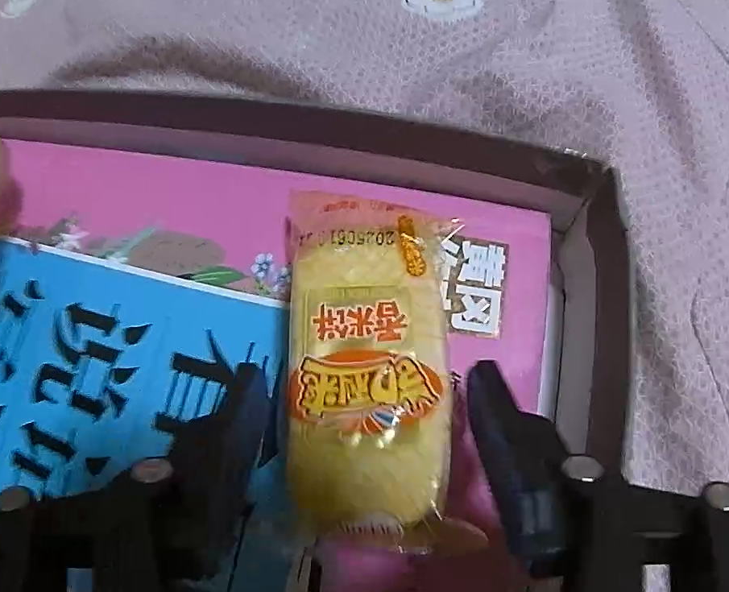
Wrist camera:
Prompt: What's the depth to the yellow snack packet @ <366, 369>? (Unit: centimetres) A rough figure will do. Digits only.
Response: 12

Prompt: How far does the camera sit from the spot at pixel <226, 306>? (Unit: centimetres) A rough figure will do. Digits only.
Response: 15

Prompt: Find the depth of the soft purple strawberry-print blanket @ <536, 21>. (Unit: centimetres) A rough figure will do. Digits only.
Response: 19

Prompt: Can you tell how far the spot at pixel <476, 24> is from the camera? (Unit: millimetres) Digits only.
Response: 187

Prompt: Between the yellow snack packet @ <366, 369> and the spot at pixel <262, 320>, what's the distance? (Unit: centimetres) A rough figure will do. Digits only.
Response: 5

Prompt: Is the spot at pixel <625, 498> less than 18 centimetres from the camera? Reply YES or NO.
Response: YES

